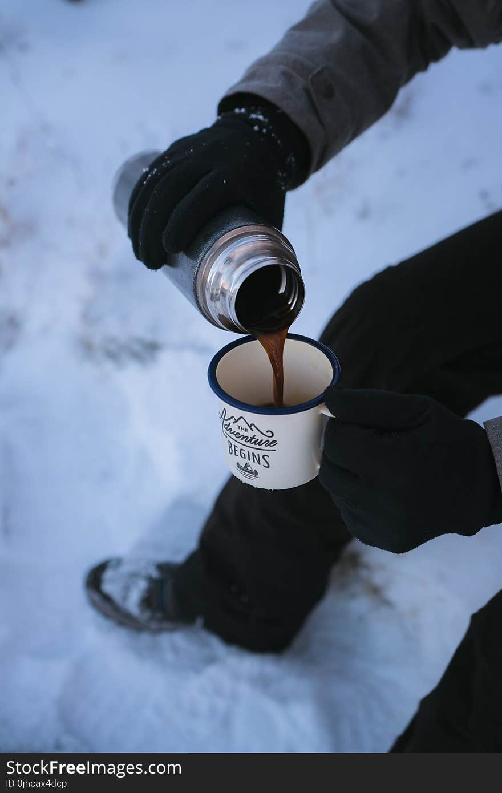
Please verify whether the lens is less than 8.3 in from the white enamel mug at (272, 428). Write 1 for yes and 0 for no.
0
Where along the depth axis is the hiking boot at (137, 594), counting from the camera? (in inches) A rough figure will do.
About 34 in.
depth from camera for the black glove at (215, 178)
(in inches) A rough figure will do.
About 24 in.
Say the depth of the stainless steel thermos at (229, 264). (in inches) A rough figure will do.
About 21 in.
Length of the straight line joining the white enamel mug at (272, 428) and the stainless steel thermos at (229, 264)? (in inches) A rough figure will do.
About 4 in.
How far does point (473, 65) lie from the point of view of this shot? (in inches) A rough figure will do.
About 47 in.
